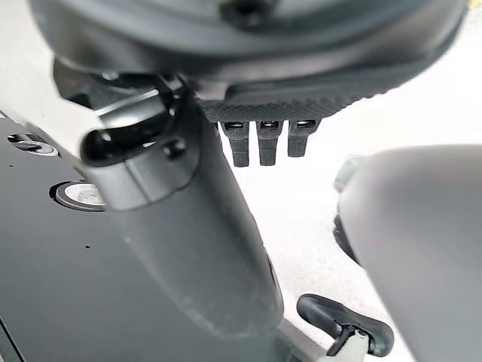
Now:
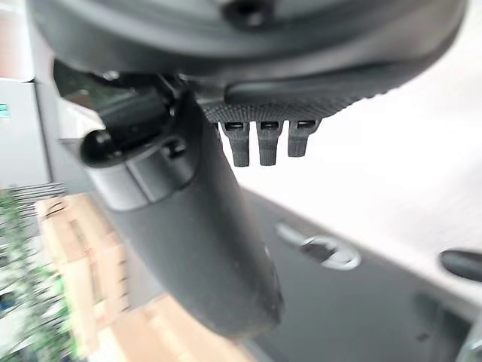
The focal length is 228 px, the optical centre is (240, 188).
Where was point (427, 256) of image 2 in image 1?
[285, 304]
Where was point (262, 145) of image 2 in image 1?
on the gripper
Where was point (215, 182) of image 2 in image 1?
on the gripper
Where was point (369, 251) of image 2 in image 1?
hidden
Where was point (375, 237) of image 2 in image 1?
hidden
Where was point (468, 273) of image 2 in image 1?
[314, 324]
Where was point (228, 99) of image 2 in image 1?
on the gripper
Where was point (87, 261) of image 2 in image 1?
out of view
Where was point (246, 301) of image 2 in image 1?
on the gripper
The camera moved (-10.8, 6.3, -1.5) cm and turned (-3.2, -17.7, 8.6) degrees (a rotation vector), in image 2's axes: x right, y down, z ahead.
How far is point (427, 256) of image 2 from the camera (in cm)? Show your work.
Match in image 1: (285, 304)
Lens distortion: small
Corrected for the turn = (285, 304) rotated by (3.2, 17.7, -8.6) degrees = (382, 288)
Shift in x = 382 - 427 = -45 px
Pixels from centre = 382 - 240 = 142 px
Depth = (focal length × move right - pixels from centre × move ahead) / shift = (228 × (-10.8) - 142 × (-1.5)) / (-45) = (-2462.4 - (-213)) / (-45) = -2249.4 / (-45) = 50.0 cm
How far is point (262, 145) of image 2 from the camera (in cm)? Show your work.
Match in image 1: it moves with the camera, so can't triangulate
Depth ≈ 17.2 cm
